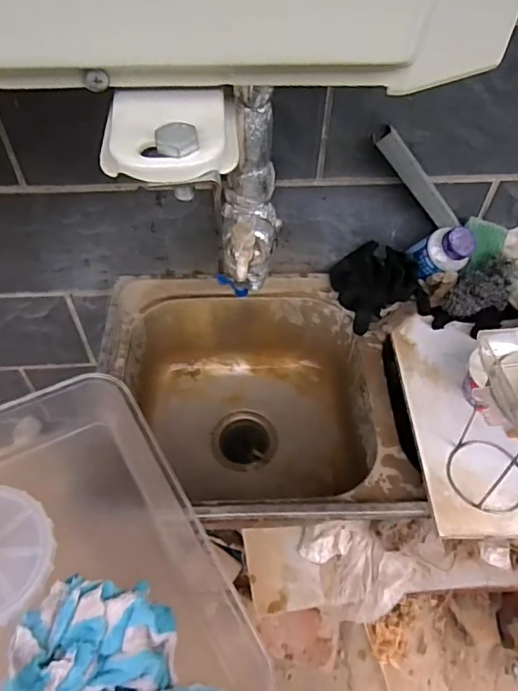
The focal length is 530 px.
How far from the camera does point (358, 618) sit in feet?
3.014

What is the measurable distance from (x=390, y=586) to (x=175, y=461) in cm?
42.9

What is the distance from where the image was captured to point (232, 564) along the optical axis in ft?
3.753

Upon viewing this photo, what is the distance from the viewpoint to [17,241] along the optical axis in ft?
2.507

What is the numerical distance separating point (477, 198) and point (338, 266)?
0.222 metres

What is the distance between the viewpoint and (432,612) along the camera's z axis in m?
1.147

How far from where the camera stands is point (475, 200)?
77.6 cm

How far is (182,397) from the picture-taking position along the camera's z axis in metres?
0.909

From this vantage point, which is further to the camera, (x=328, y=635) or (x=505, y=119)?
(x=328, y=635)

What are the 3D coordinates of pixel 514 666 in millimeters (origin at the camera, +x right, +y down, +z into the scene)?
(530, 668, 1099)

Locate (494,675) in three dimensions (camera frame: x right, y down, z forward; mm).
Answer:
(488, 683, 1096)

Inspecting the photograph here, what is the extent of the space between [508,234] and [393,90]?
2.156ft

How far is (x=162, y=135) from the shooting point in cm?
21.6

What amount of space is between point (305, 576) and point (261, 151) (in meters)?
0.699

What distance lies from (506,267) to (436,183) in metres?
0.151

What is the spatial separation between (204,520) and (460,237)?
50.0 centimetres

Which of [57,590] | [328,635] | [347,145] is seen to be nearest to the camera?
[57,590]

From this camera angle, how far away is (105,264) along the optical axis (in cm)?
81.6

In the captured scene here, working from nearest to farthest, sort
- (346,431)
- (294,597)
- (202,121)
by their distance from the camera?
(202,121)
(346,431)
(294,597)

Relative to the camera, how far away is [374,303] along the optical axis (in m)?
0.786

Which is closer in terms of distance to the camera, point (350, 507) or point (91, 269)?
point (350, 507)

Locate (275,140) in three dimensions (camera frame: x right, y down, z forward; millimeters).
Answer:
(21, -255, 659)

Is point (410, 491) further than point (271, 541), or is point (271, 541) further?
point (271, 541)
